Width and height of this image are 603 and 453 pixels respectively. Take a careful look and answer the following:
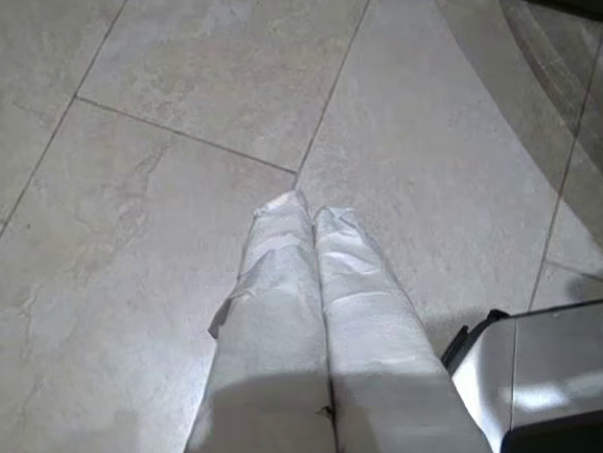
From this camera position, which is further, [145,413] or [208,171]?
[208,171]

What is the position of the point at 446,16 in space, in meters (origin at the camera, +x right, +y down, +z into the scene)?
(0.210, -0.308, 1.032)

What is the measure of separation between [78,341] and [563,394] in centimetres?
56.0

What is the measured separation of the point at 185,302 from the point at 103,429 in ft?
0.60

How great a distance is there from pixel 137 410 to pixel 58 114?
1.411 ft

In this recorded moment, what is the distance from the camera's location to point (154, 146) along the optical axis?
93.5cm

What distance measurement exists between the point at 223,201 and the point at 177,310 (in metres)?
0.16

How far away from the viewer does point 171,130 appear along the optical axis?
94.4 cm

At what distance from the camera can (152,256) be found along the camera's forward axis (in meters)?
0.88

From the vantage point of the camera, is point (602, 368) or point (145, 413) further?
point (145, 413)

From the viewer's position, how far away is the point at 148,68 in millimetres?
977

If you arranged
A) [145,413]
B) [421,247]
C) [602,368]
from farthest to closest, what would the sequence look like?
1. [421,247]
2. [145,413]
3. [602,368]

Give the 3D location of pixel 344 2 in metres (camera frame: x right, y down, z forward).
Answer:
(0.060, -0.332, 1.034)

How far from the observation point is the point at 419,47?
101.2 centimetres

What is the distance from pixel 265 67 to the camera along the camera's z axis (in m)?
0.99

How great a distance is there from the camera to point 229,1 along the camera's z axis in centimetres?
102.5

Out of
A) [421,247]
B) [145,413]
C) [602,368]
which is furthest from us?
[421,247]

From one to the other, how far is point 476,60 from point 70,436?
753 millimetres

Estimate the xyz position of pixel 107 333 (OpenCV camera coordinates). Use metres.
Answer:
(-0.248, 0.135, 0.841)

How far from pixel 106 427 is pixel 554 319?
20.56 inches

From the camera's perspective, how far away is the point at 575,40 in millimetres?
1025

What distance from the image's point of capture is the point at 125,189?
0.91m

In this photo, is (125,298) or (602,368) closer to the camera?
(602,368)
